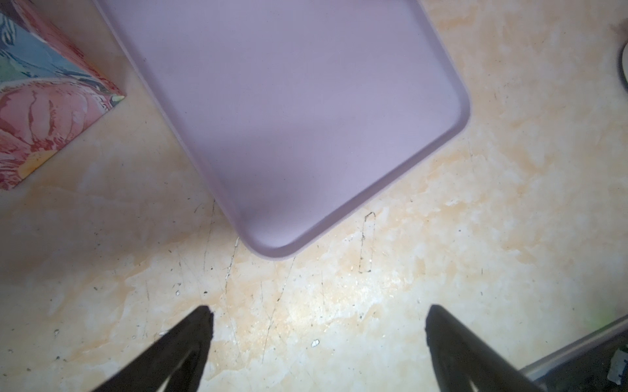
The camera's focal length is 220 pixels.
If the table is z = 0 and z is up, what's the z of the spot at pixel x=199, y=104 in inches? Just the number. 0.0
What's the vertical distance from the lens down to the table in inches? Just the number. 8.3
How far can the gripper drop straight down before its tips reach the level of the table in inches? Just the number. 4.6
